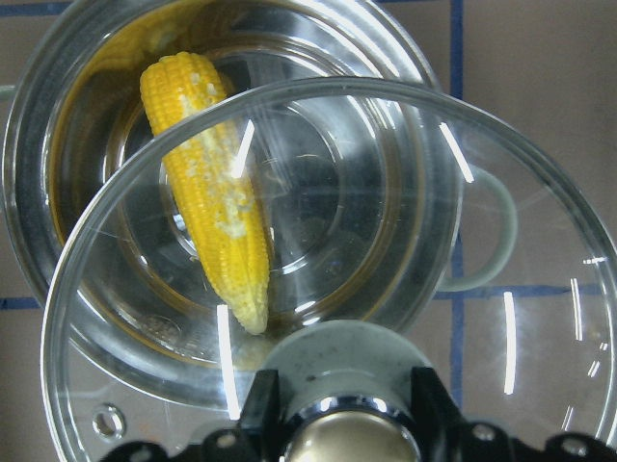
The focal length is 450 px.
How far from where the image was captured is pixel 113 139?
0.950ft

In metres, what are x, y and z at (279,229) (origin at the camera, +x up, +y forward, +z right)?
(0.001, 0.310, -0.022)

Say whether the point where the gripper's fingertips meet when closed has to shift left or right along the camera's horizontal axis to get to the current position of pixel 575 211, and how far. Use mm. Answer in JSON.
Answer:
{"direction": "right", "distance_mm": 98}

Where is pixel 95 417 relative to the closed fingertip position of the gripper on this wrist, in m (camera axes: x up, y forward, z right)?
(-0.025, 0.039, -0.107)

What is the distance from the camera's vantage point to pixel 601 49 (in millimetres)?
351

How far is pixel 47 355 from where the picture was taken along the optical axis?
187 millimetres

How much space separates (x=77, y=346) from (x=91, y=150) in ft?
0.405

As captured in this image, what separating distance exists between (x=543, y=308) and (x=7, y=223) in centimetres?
38.6

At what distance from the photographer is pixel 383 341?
0.494ft

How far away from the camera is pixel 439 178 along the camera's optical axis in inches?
9.68

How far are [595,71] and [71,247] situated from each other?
15.29 inches

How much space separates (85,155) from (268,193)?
11.4 cm

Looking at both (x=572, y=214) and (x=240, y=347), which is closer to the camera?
(x=572, y=214)

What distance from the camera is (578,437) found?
10.2 centimetres

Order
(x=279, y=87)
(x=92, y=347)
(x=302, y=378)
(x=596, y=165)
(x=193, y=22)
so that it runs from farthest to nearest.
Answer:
(x=596, y=165)
(x=193, y=22)
(x=92, y=347)
(x=279, y=87)
(x=302, y=378)

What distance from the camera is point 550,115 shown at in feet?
1.170

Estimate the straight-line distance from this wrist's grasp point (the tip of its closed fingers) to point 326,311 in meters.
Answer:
0.147

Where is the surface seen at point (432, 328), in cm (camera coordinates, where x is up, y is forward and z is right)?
(-8.2, 37.7, 10.2)

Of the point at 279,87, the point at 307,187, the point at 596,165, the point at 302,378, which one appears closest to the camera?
the point at 302,378

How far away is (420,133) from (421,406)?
14.7 cm

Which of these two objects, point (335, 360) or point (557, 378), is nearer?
point (335, 360)

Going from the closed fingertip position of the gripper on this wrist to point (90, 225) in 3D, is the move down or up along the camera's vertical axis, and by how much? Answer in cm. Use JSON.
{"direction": "up", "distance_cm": 6.0}

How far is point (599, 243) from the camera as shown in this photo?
0.185 meters

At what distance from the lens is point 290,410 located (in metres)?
0.132

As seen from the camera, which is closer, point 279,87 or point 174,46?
point 279,87

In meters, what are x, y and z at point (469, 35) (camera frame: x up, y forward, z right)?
(0.154, 0.351, 0.124)
